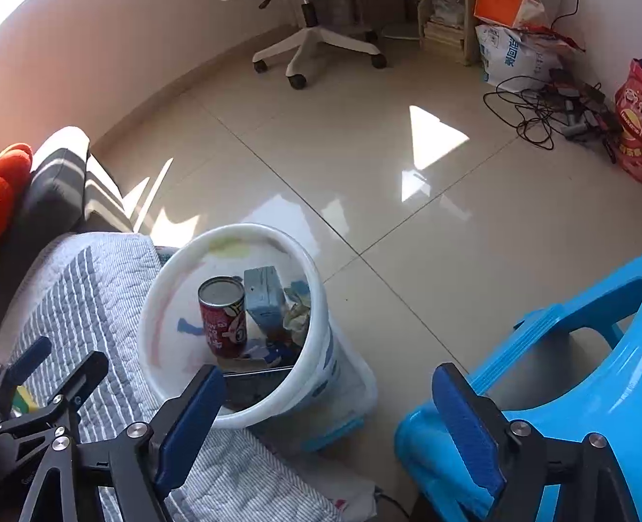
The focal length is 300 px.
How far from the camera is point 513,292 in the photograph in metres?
0.493

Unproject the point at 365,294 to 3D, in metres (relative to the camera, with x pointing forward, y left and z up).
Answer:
(0.558, -0.084, -0.062)

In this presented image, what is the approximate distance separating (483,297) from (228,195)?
65.9 centimetres

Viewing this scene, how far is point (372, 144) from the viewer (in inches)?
29.55

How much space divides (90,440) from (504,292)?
711mm

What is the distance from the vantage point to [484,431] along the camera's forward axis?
6.5cm

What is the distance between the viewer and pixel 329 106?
0.880 meters

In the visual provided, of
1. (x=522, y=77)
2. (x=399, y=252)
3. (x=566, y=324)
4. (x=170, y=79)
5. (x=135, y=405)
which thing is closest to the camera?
(x=135, y=405)

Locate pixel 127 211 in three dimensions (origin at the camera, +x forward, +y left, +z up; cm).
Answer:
(87.6, 66.2, 18.2)

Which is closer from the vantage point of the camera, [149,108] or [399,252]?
[399,252]

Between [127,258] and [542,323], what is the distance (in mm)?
594

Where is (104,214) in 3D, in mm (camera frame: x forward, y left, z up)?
(580, 515, 122)

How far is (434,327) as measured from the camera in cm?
49.9

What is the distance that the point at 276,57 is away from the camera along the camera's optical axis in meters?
1.197

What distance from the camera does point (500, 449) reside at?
57 millimetres

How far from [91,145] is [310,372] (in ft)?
5.470

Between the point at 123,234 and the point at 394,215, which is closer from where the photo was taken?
the point at 123,234

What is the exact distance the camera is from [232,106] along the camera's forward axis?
3.361 feet

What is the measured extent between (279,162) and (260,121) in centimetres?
25.0

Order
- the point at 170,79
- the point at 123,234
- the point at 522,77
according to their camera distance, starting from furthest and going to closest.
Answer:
the point at 170,79, the point at 522,77, the point at 123,234

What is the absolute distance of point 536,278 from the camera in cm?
49.3

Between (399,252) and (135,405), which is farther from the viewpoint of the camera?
(399,252)

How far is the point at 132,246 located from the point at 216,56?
136.7 cm
